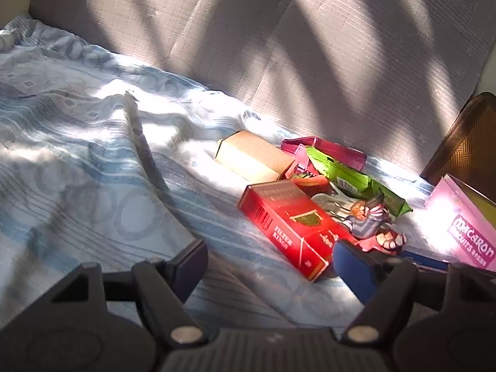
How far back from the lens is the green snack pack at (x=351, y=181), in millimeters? 291
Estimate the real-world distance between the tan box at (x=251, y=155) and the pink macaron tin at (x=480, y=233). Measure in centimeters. 33.1
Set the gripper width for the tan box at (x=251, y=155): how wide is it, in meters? 0.068
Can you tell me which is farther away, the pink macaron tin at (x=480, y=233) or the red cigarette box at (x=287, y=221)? pink macaron tin
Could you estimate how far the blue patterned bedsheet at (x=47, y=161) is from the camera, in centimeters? 16.5
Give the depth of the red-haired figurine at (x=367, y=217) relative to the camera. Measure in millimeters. 258
